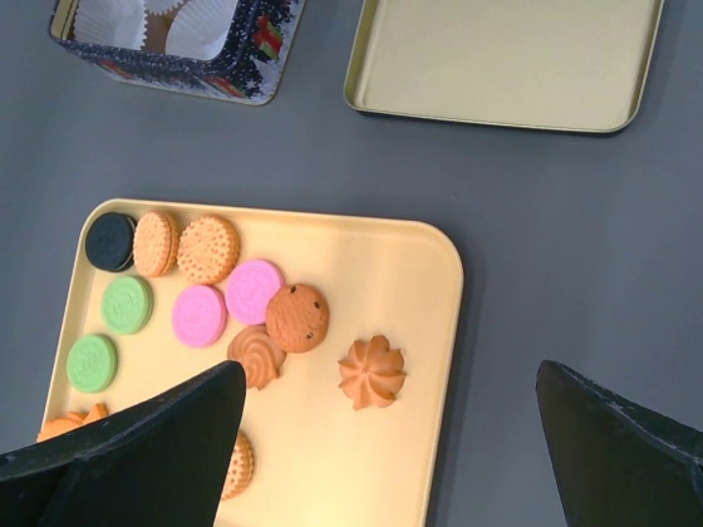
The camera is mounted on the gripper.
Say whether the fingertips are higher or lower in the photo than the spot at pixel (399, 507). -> Higher.
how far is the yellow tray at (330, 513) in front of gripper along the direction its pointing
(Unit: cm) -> 1.4 centimeters.
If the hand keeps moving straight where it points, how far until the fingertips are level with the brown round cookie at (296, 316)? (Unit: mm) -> 111 millimeters.
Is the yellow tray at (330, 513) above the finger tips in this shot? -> Nope.
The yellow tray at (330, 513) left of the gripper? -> Yep.
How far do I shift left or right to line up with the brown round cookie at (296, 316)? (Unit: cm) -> 6.1 centimeters to the left.
